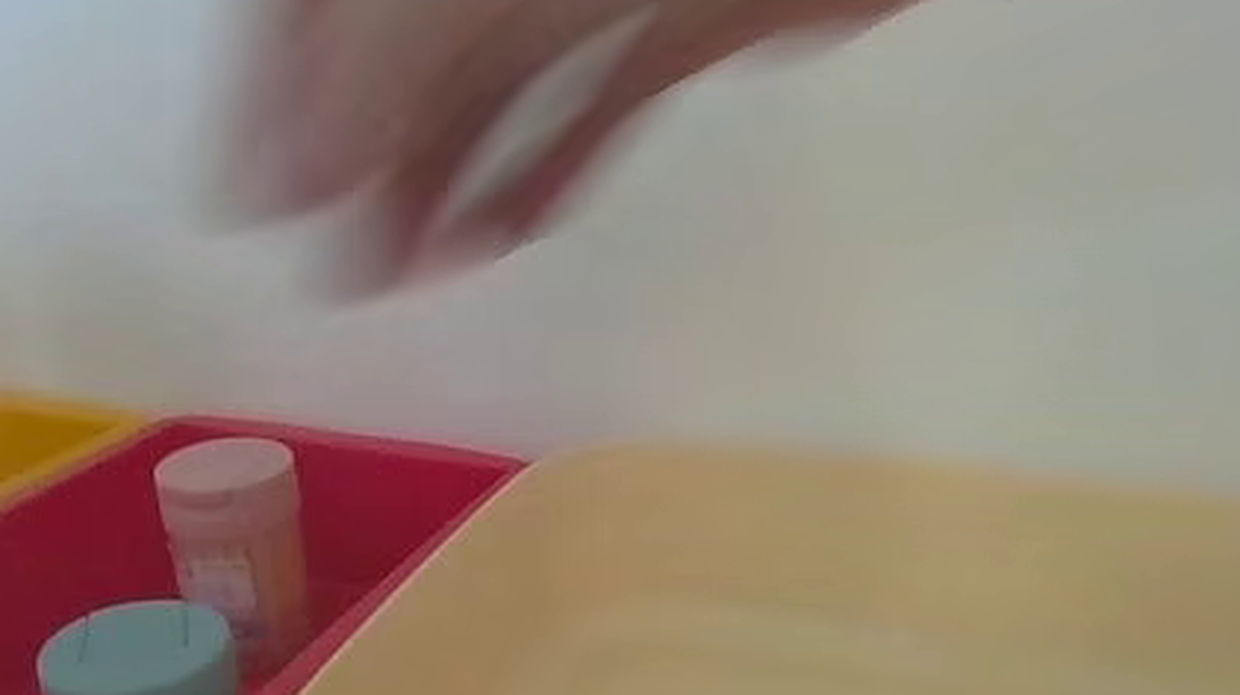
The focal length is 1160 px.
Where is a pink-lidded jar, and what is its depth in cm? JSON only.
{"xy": [228, 490], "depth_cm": 40.9}
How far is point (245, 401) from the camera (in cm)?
52.0
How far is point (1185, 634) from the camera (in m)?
0.425
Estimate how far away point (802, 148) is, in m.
0.411
